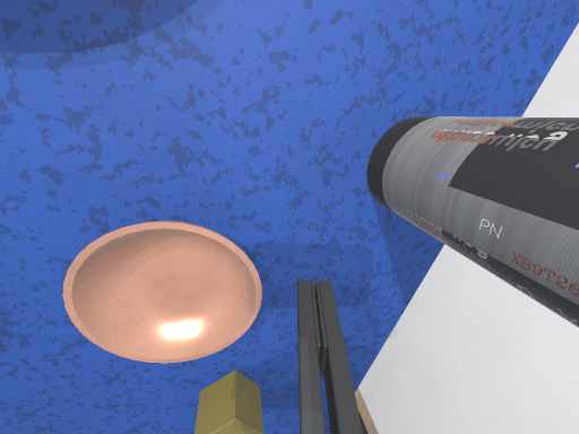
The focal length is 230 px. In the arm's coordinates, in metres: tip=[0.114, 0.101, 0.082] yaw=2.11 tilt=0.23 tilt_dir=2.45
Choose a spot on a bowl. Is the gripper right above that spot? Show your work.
Bowl: at (162, 292)
Spot straight below the gripper: (299, 259)
Gap right in the image ≈ -0.078 m
Gap up in the image ≈ -0.007 m
Image right, in the arm's axes = (cos(yaw), sin(yaw)) = (cos(2.11), sin(2.11)) = (-0.513, 0.858)
Image up, in the arm's axes = (-sin(yaw), cos(yaw)) = (-0.858, -0.513)
Move = gap right × image right + gap up × image up = -0.078 × (-0.513, 0.858) + (-0.007) × (-0.858, -0.513) = (0.046, -0.063) m
Goal = tip + move = (0.114, 0.101) + (0.046, -0.063) = (0.160, 0.038) m
Distance to move = √(0.046² + (-0.063)²) = 0.078 m
Lined up (within 0.02 m)? 0.078 ≥ 0.02, so no
